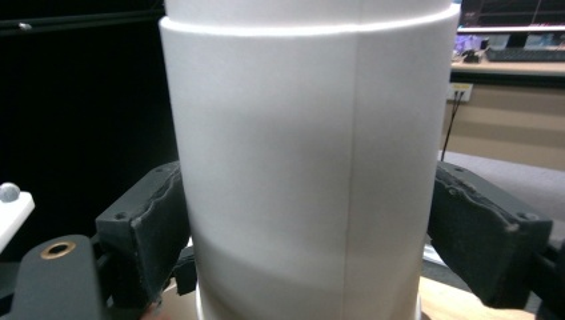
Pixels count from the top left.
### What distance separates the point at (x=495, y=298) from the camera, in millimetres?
about 69 millimetres

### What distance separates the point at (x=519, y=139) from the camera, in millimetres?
about 1261 millimetres

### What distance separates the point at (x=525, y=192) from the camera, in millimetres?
about 1636 millimetres

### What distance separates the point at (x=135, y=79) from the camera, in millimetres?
about 1216 millimetres

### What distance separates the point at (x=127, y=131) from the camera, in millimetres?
about 1242 millimetres

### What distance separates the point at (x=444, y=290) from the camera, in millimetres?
about 427 millimetres

